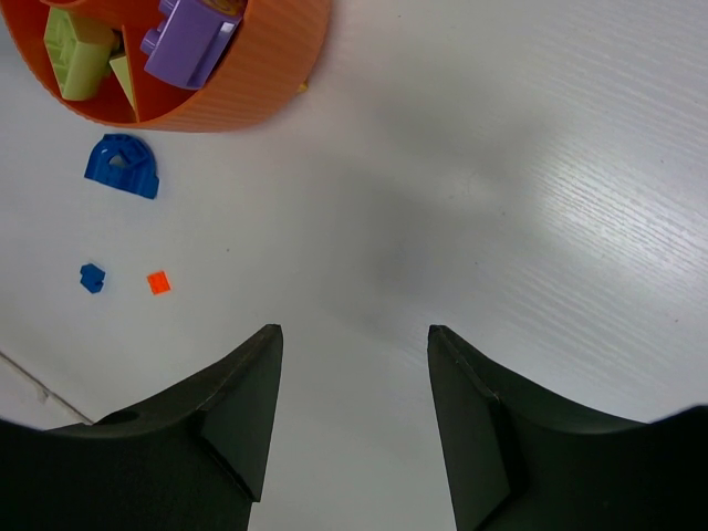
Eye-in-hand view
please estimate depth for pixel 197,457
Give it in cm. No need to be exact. 7 centimetres
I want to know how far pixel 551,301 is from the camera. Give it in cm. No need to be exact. 25 centimetres
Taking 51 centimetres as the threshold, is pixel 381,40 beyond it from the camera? no
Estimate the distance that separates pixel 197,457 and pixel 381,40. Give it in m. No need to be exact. 0.24 metres
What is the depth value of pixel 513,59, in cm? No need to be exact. 23 centimetres
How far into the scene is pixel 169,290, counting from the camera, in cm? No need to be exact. 34 centimetres
